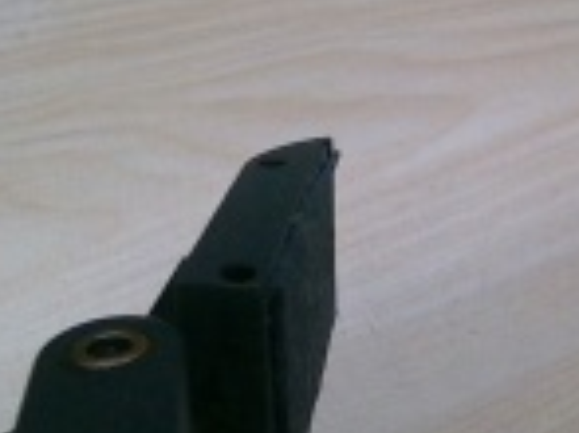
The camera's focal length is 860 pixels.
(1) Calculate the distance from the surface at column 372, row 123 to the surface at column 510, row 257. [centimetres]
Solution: 5.0 cm
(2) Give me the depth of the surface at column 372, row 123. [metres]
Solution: 0.221 m
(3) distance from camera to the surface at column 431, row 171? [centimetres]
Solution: 21.5 cm
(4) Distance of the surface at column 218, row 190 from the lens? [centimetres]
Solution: 20.8 cm
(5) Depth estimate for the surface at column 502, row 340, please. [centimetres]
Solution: 18.9 cm
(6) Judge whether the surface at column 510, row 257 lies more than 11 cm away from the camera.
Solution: yes
